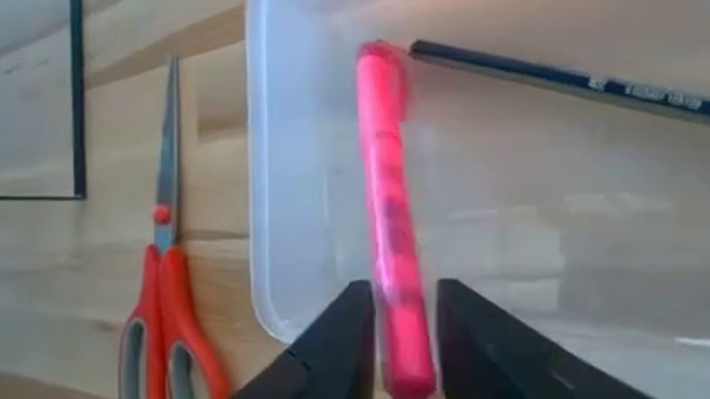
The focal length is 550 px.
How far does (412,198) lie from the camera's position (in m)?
0.197

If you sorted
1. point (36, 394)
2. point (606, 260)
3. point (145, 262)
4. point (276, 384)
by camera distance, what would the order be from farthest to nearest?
point (36, 394) → point (145, 262) → point (606, 260) → point (276, 384)

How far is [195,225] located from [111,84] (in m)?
0.109

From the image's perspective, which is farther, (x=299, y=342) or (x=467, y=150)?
(x=467, y=150)

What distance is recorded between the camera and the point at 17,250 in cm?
37.3

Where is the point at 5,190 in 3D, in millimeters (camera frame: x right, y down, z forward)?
(-247, -6, 385)

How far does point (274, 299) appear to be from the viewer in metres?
0.221

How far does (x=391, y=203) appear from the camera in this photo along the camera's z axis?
12.1 cm

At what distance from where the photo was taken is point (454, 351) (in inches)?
3.60

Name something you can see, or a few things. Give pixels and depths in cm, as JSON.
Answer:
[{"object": "dark pencil", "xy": [652, 93], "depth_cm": 15.3}]

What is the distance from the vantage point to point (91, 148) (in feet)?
1.056

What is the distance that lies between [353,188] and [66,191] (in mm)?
217

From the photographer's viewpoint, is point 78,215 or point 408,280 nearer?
point 408,280

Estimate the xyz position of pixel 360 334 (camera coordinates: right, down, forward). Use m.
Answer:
(0.001, 0.020, 0.079)

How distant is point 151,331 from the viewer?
0.267m

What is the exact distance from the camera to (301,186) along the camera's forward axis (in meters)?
0.226

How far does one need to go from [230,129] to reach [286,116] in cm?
4.6

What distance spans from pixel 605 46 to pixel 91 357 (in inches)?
12.17
